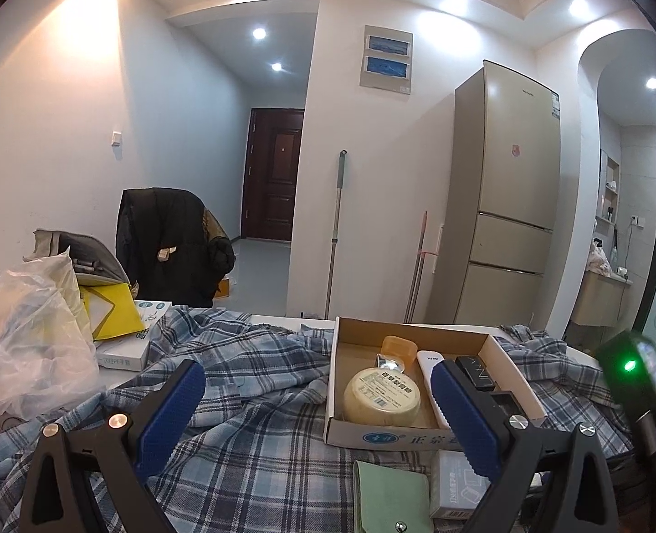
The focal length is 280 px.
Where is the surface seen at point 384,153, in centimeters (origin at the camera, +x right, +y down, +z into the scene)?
(34.9, -69.1, 159.6)

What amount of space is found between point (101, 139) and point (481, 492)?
2.146 meters

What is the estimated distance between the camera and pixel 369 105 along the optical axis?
1.521 metres

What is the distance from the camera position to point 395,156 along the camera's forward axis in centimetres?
159.4

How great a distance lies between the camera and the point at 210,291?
1.433 m

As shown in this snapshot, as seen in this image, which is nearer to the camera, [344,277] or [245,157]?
[344,277]

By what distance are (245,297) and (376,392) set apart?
216.8 centimetres

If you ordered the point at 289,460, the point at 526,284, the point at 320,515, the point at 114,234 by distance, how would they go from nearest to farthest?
the point at 320,515 → the point at 289,460 → the point at 526,284 → the point at 114,234

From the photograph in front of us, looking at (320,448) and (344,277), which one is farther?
(344,277)

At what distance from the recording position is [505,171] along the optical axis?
111.4 centimetres

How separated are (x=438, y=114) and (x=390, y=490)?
1.888 m

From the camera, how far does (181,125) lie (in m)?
2.166

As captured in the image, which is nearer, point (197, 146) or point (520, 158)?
point (520, 158)

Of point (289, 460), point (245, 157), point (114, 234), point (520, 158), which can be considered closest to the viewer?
point (289, 460)

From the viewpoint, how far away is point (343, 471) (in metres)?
0.188

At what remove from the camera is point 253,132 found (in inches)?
158.02

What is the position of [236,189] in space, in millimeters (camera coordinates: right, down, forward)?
(-1369, -1174, 3975)

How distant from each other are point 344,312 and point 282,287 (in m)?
0.911

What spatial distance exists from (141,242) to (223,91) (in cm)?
271.2

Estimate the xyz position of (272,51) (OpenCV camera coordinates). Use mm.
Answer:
(-584, -2387, 2379)

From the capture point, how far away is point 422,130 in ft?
5.054

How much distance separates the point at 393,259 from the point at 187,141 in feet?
7.400

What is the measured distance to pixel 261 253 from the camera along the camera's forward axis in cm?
366.4
